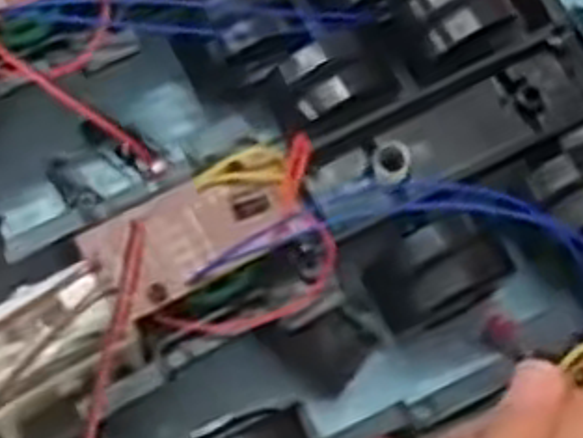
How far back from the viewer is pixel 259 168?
0.266m

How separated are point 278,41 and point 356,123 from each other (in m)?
0.029

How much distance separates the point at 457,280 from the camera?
0.947 ft

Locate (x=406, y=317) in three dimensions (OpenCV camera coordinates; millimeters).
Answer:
(27, 23, 292)

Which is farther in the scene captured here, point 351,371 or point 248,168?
point 351,371

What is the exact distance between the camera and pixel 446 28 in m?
0.308

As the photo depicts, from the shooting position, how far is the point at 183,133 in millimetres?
329

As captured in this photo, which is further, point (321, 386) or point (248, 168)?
point (321, 386)

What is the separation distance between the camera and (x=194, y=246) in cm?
26.0

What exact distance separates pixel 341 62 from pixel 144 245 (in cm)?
7.6

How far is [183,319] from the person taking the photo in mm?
266

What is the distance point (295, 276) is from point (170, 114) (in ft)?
0.255

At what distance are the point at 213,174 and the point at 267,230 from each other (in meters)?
0.017

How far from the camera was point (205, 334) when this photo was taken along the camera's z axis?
10.54 inches

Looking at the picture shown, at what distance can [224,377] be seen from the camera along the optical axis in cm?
30.3

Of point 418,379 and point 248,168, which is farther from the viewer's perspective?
point 418,379

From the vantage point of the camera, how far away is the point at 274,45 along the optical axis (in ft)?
1.009

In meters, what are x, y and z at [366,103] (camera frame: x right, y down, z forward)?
(0.018, -0.029, 0.305)

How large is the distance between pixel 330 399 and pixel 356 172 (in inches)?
2.22

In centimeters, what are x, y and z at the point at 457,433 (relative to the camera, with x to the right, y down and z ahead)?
(3.3, 4.3, 25.2)

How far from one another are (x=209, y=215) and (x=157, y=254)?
1.4cm
